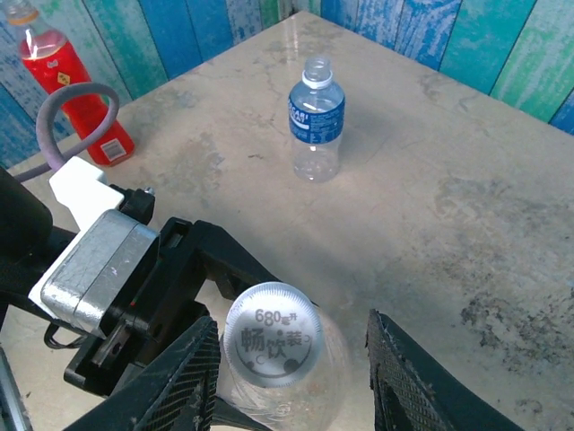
> Sweeping across the image from its left edge, which of the slim red bottle located at (61, 65) or the blue-label bottle located at (316, 121) would the gripper draw level with first?
the slim red bottle
> Which side edge of the image does the slim red bottle located at (61, 65) manage to be nearer to than the blue-label bottle located at (316, 121), left or right?
left
> If the photo were read like a map with north at the top, which of the slim red bottle located at (61, 65) or the white cap located at (272, 346) would be further north?
the slim red bottle
> Using a camera frame where z increases straight out from the lens, is the z value of the white cap located at (272, 346) larger than that of the slim red bottle located at (61, 65)?
no
